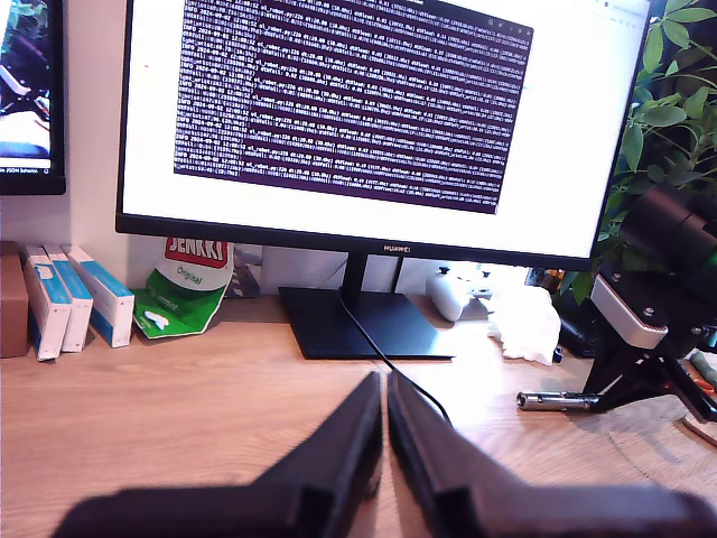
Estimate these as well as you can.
From the camera's viewpoint, the farther of point (305, 295) and the pointer at (557, 399) is point (305, 295).
Point (197, 135) appears at a camera distance of forty-six centimetres.
The camera is separated from point (44, 492) by thirty-one centimetres.
The distance between the lens and point (493, 251) is sixty-one centimetres.
The depth of point (36, 61) is forty-five centimetres.
The image puts point (663, 230) at a depth of forty-four centimetres.
The depth of point (422, 257) is fifty-eight centimetres.
